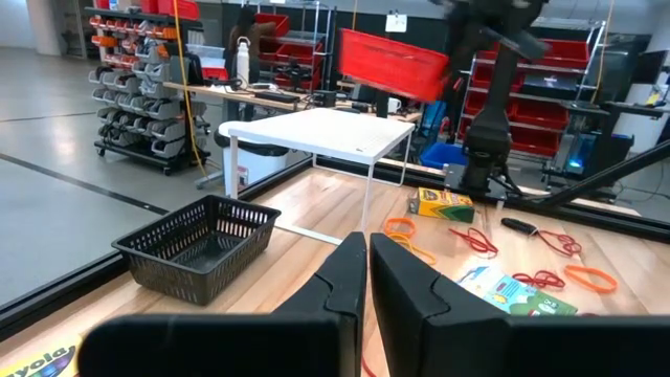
The span of the red basket @ (x=396, y=67) along its longest direction is 149 mm.
The red basket @ (x=396, y=67) is roughly 64 mm across.
Seen from the camera, the red basket @ (x=396, y=67) lies at a depth of 466 mm.
